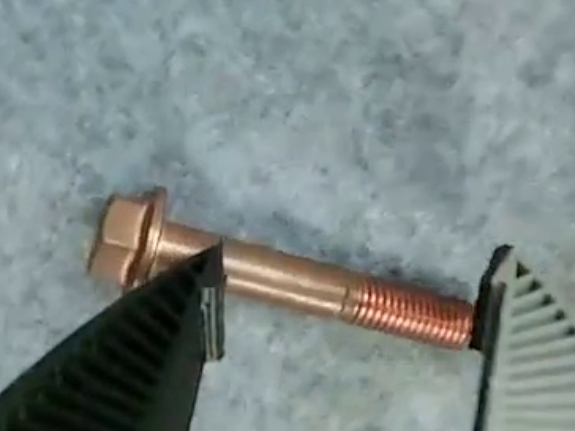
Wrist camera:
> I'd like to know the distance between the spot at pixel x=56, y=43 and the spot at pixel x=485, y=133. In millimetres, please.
My estimate is 74 mm.
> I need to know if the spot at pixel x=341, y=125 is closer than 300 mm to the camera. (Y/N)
Y.
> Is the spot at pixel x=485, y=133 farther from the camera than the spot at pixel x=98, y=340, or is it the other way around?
The spot at pixel x=485, y=133, it's more distant.
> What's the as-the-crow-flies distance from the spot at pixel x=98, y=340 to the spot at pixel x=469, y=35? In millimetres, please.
Approximately 76 mm.
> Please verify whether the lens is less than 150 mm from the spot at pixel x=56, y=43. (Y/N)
Y.
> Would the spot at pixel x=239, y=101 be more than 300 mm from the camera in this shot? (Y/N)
N.
